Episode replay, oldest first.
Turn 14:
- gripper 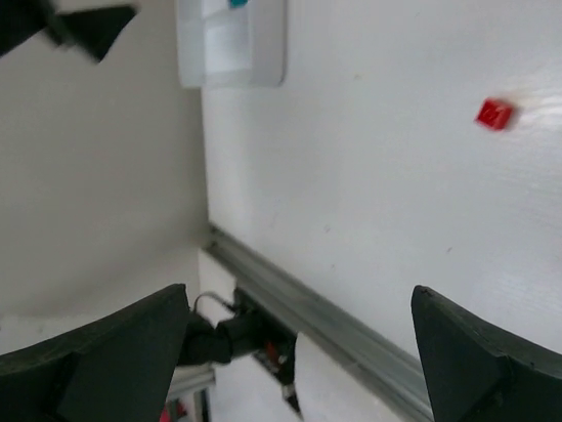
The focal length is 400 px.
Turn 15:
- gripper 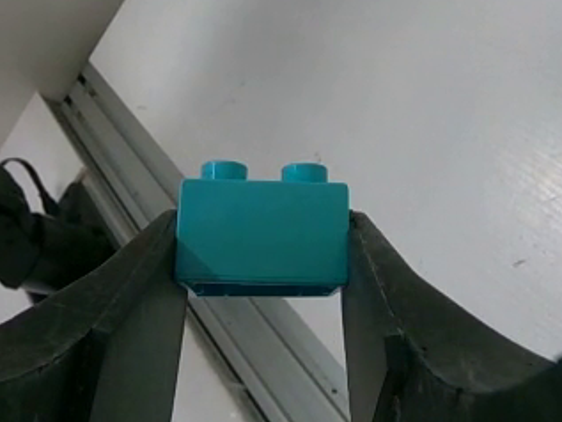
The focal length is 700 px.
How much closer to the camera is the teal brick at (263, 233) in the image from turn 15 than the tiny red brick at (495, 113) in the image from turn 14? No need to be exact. 12 centimetres
